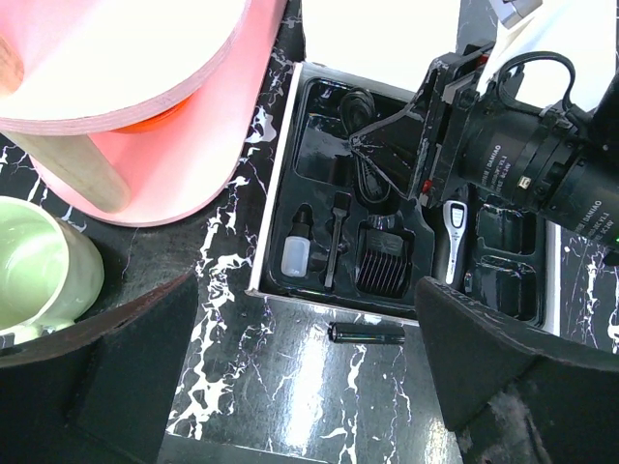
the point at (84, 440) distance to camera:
7.5 cm
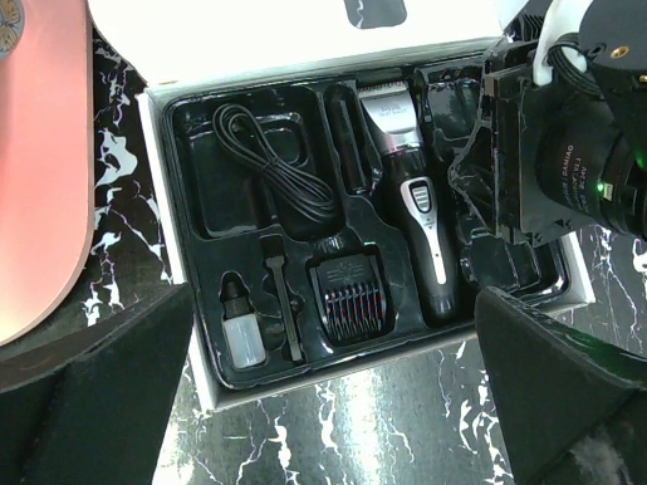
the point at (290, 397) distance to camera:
35.9 cm
